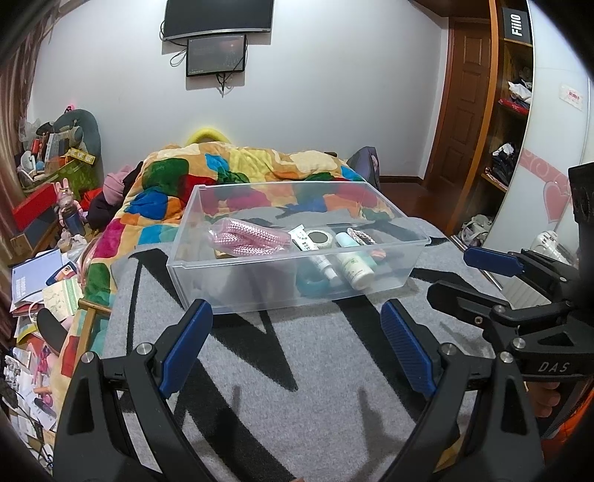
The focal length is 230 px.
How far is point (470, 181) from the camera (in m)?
1.07
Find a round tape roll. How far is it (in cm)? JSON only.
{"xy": [326, 240], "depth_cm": 28.5}
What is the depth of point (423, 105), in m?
1.75
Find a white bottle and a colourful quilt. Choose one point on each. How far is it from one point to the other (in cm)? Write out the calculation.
White bottle: at (359, 275), depth ≈ 21.9 cm
Colourful quilt: at (149, 216), depth ≈ 52.8 cm
Offset across the image ≈ 47.7 cm
Depth offset = 52.8 − 21.9 = 30.9 cm
Total distance = √(offset across the image² + depth offset²) = √(47.7² + 30.9²) = 56.8 cm
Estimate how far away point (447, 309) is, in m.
0.11
